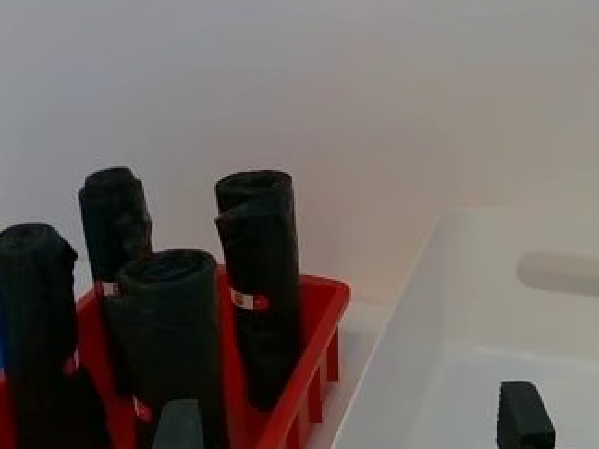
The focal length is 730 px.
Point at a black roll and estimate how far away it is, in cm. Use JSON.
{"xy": [256, 200], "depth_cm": 42.6}
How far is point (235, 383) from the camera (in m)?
0.509
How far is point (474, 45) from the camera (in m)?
0.518
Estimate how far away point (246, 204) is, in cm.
42.5
